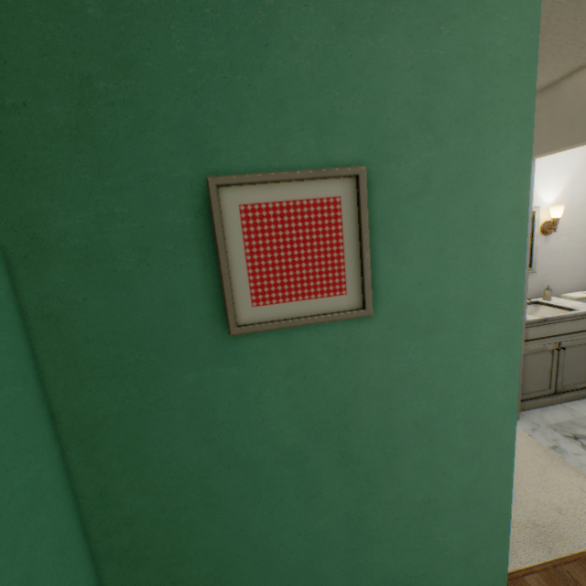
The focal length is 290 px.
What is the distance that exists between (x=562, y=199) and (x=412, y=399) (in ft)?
10.9

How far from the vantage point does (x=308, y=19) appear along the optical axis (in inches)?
23.9

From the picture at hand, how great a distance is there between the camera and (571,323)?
100 inches

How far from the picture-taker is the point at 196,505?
0.77 m

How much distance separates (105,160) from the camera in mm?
595

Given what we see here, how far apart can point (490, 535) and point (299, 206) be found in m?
1.20

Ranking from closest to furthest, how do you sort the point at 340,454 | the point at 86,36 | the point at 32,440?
1. the point at 86,36
2. the point at 32,440
3. the point at 340,454

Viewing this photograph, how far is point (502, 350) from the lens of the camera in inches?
32.7

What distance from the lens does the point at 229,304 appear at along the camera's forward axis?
667 millimetres

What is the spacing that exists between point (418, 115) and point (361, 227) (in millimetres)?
289

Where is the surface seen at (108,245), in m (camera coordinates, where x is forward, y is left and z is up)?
(0.62, 0.39, 0.10)

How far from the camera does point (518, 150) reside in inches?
28.8

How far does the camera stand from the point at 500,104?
2.30ft

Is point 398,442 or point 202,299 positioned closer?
point 202,299

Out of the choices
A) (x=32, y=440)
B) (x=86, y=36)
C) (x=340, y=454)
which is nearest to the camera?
(x=86, y=36)

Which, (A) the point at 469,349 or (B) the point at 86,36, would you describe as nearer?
(B) the point at 86,36

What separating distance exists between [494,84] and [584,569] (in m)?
2.22

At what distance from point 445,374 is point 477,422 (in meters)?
0.20

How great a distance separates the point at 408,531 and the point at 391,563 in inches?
4.8

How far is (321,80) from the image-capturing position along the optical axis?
631 mm

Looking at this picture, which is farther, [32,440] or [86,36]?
[32,440]

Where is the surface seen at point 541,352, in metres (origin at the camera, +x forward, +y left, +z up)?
(2.56, -2.18, -0.52)

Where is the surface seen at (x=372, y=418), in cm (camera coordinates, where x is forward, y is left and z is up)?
(81, -22, -35)
